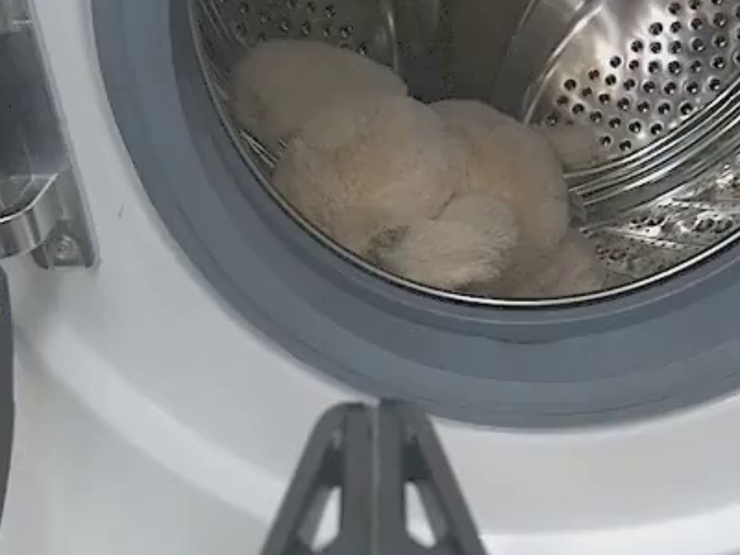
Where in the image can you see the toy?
420,184
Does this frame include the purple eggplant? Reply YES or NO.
NO
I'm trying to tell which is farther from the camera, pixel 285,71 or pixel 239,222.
Pixel 285,71 is the more distant one.
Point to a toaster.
I can't answer that: there isn't a toaster in the photo.
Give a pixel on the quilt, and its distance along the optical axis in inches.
This photo doesn't show any quilt.
